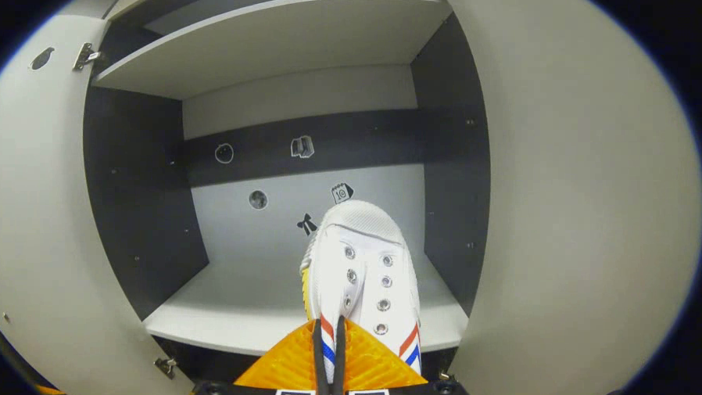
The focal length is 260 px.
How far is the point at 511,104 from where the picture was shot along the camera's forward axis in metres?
0.15

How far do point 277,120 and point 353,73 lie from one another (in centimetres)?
17.5

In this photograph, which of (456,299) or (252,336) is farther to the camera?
(456,299)

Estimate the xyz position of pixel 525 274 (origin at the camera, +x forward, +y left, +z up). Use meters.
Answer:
(0.151, -0.139, -0.064)

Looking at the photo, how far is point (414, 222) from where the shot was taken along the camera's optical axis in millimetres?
470

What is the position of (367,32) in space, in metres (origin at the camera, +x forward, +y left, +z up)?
(0.292, -0.032, 0.280)

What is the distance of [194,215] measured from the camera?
45.0 cm

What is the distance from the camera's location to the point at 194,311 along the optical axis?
0.30 meters

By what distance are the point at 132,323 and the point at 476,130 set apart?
0.53 metres

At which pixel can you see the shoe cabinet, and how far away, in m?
(281,39), 0.282 m

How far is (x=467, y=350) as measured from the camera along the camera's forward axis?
22.7cm

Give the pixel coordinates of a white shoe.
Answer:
(363, 281)

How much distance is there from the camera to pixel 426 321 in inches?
10.53

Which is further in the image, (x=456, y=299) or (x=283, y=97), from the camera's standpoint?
(x=283, y=97)

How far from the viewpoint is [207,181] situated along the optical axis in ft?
1.45

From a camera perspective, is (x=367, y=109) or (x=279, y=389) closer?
(x=279, y=389)

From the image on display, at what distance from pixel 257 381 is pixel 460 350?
11.63 inches

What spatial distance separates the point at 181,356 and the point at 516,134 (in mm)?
582

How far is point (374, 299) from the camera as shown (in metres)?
0.15
